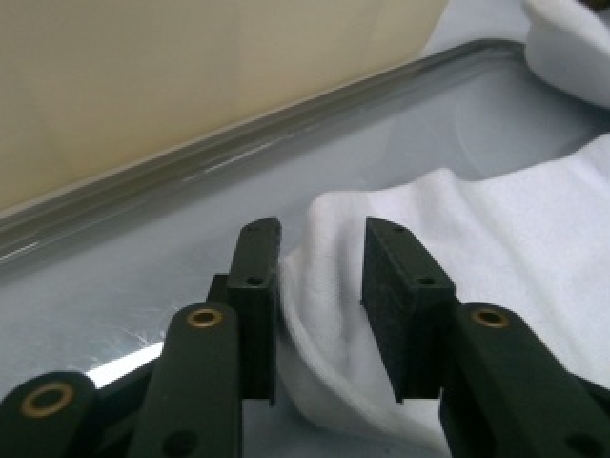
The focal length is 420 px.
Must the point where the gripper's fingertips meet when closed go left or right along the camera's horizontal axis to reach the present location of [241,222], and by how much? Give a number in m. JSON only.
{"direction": "left", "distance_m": 0.023}

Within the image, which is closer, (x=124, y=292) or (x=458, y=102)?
(x=124, y=292)

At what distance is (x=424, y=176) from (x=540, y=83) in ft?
0.321

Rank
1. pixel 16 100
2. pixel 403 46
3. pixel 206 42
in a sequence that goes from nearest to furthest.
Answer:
pixel 16 100
pixel 206 42
pixel 403 46

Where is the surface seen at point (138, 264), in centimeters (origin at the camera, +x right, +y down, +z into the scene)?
(-4.9, 1.0, 11.9)

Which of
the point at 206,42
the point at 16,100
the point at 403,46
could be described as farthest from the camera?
the point at 403,46

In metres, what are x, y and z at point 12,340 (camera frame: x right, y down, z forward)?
(-0.076, 0.029, 0.102)

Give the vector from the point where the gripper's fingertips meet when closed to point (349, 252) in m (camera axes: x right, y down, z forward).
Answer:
(0.010, -0.001, 0.004)

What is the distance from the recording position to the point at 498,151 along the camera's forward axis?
166mm

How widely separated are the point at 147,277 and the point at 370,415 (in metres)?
0.070

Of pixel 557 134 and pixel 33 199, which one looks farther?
pixel 557 134

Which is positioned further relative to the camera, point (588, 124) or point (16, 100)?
point (588, 124)

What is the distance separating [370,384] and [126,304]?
0.068 metres

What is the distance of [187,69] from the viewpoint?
0.117 meters

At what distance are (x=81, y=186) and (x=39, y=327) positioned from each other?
0.146 feet

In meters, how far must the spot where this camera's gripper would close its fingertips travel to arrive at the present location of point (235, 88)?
0.063

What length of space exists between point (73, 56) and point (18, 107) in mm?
19

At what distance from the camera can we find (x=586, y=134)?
17.9 centimetres

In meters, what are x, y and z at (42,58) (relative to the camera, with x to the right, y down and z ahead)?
(-0.060, -0.039, 0.090)

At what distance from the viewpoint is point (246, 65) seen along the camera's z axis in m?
0.130

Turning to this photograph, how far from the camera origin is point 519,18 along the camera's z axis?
0.739 ft

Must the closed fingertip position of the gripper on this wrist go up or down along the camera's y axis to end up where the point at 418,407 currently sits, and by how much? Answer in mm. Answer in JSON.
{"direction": "down", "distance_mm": 32}

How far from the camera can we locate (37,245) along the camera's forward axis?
0.382 ft

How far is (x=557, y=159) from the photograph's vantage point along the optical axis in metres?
0.168

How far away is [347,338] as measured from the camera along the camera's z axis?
10.3cm

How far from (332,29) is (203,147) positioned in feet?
0.195

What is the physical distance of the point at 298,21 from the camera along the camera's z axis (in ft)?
0.420
